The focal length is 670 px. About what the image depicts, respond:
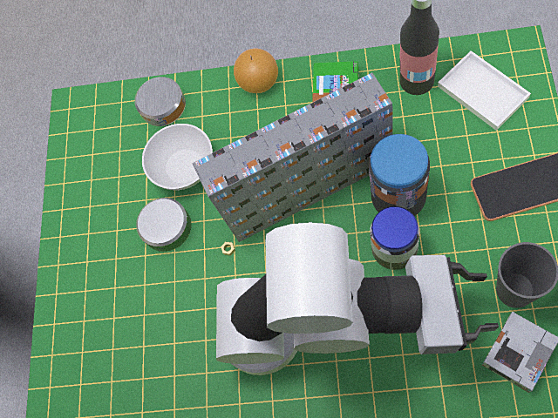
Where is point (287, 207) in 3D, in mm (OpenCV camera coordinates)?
(13, -2, 1074)

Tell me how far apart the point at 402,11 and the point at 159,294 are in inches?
56.42

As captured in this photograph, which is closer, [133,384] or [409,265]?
[409,265]

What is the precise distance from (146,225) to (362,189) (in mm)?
357

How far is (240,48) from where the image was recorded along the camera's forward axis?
2195 millimetres

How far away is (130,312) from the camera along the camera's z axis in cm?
109.3

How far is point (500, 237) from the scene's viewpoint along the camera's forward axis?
1040 millimetres

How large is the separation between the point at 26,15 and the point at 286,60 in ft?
4.996

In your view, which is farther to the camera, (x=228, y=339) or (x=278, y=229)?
(x=228, y=339)

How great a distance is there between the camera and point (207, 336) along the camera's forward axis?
105.7cm

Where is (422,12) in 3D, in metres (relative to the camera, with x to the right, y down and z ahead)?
(0.208, -0.285, 0.970)

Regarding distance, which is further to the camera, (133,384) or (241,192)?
(133,384)

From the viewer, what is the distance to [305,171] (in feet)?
3.254

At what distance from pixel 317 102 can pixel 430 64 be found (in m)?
0.241

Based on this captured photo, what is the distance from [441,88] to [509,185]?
0.211 m

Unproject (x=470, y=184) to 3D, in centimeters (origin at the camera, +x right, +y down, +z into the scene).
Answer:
(31.0, -4.0, 107.9)

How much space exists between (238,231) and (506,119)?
479 mm

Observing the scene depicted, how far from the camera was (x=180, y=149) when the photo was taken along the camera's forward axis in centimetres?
118.1

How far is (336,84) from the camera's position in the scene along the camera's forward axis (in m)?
1.154

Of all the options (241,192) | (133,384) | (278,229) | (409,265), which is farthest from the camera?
(133,384)

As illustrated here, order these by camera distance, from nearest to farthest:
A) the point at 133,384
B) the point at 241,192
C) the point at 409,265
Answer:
the point at 409,265
the point at 241,192
the point at 133,384

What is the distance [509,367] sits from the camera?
942 millimetres

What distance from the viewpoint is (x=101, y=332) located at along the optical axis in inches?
42.84
